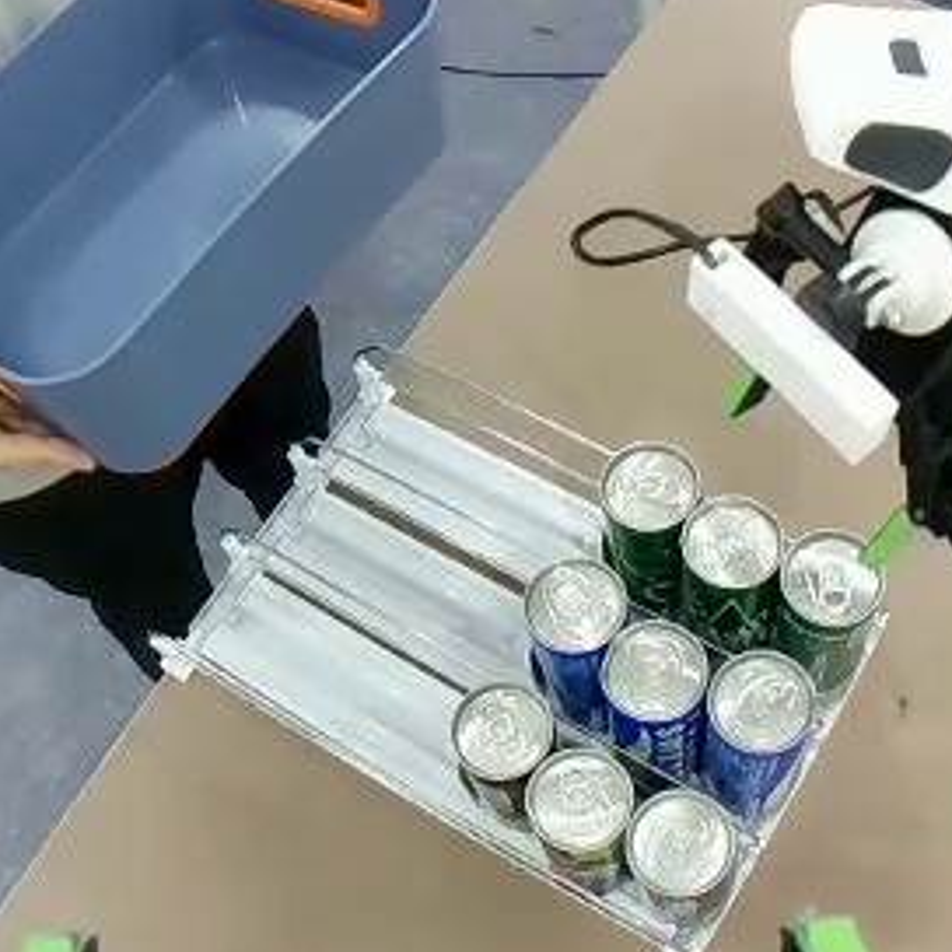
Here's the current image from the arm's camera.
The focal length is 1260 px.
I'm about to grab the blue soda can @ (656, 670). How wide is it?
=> 4 centimeters.
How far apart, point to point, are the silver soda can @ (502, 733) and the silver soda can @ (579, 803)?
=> 5 centimeters.
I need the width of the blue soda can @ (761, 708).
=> 5 centimeters.
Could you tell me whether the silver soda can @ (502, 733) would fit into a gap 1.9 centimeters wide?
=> No.
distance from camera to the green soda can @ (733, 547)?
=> 61 centimeters.
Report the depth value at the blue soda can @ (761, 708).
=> 58 centimeters.
